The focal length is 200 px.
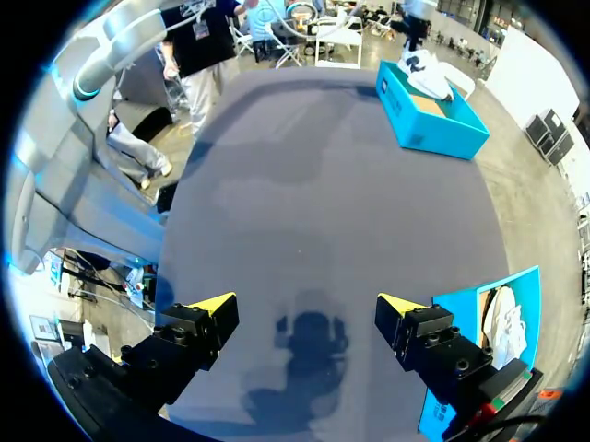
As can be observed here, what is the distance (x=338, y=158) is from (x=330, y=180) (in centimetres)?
7.5

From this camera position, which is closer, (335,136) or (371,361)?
(371,361)

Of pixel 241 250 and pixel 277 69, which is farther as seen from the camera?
pixel 277 69

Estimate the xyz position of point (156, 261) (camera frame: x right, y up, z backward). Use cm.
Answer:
(-71.9, -16.9, -70.5)

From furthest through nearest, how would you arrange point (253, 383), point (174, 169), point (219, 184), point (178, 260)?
1. point (174, 169)
2. point (219, 184)
3. point (178, 260)
4. point (253, 383)

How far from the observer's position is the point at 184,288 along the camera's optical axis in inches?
14.14

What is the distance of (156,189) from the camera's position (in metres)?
1.422

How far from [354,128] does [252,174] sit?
1.068ft

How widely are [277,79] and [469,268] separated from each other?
0.960 m

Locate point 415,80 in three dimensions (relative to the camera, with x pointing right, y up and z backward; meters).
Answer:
(0.305, 0.414, -0.370)

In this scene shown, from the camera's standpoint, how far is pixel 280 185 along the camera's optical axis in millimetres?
445

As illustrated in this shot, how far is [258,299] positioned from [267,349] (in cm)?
10.3

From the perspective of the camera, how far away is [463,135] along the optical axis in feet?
1.256

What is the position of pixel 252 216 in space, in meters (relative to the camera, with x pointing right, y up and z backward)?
(-0.123, 0.021, -0.418)

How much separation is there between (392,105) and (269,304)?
25.57 inches

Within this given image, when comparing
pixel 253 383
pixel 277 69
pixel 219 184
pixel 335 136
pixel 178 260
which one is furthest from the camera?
pixel 277 69

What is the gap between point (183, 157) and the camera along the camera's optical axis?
1533 millimetres

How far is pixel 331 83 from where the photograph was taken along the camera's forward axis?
24.73 inches

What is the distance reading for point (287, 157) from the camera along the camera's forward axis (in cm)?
47.6

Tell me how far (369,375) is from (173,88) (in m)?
2.628

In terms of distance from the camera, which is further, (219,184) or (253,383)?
(219,184)

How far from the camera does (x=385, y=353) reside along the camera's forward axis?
30.1 centimetres

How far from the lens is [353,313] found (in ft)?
1.106
